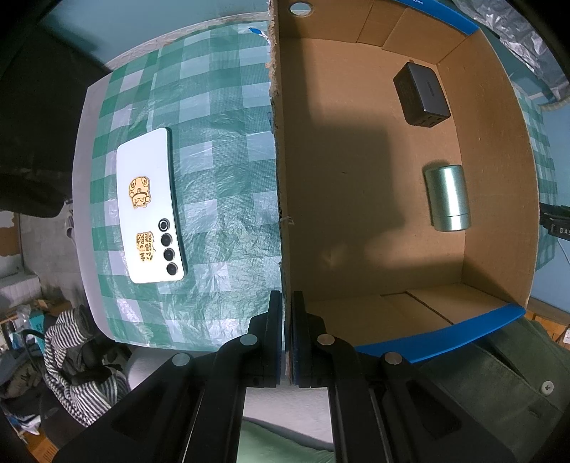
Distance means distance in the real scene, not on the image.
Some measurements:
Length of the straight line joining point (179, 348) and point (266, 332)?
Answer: 7.7 inches
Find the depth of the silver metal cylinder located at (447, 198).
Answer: 6.3 inches
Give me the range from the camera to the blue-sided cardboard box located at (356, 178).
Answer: 7.6 inches
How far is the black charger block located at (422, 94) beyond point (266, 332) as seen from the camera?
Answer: 2.4 inches
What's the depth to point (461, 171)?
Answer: 6.0 inches
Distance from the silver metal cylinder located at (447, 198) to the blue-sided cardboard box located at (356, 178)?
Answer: 3.7 inches
